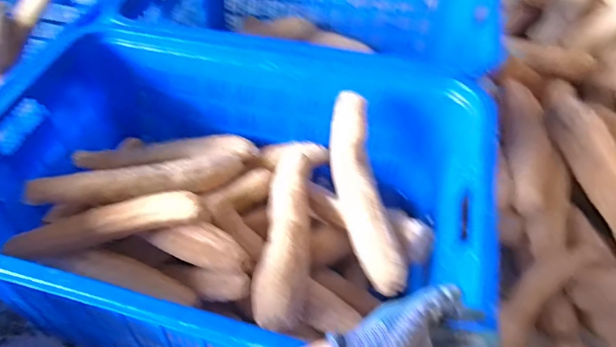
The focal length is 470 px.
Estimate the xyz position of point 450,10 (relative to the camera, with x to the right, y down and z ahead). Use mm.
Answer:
(389, -453, 1422)

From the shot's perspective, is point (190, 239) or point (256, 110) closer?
point (190, 239)

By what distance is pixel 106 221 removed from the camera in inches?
29.81

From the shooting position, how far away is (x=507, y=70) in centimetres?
120.6

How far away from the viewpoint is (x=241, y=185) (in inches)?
36.44

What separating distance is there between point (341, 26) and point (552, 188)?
78.3cm

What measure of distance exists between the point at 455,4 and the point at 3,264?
4.272ft

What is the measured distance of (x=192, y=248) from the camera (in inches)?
30.80

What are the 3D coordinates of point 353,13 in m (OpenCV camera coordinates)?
(0.128, -0.480, 1.498)

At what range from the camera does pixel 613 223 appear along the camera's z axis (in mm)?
978

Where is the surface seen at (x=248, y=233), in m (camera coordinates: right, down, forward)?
(-0.113, 0.114, 0.865)

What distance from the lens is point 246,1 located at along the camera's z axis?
4.733 feet

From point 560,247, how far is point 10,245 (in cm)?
100.6

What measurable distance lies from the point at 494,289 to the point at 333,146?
0.369 meters

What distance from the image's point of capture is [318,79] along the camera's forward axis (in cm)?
91.4

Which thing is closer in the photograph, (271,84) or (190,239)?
(190,239)

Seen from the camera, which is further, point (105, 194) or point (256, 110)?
point (256, 110)

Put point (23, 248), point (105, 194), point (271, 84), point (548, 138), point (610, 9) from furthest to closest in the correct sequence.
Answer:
point (610, 9)
point (548, 138)
point (271, 84)
point (105, 194)
point (23, 248)

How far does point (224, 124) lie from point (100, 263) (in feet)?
1.324

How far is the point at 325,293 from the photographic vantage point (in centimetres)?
77.5

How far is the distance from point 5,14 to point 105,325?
888 mm

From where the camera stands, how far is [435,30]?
4.747ft

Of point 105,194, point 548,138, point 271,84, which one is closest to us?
point 105,194
